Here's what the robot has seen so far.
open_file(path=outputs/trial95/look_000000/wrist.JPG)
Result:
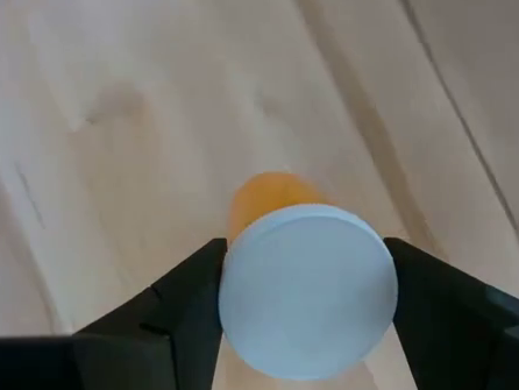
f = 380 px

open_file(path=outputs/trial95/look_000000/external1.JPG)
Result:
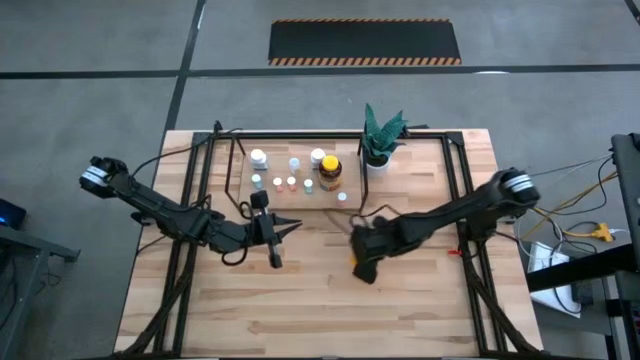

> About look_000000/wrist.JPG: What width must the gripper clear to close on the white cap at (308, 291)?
0.041 m.
